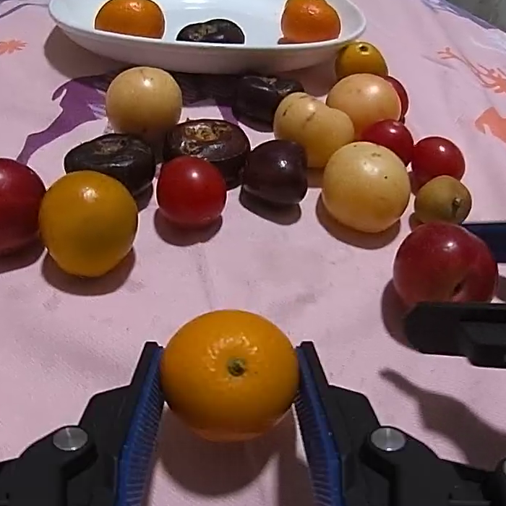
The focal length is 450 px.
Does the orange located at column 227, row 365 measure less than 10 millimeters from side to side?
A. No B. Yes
A.
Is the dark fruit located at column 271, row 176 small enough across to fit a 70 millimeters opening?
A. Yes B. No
A.
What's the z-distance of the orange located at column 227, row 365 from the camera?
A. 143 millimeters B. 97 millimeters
B.
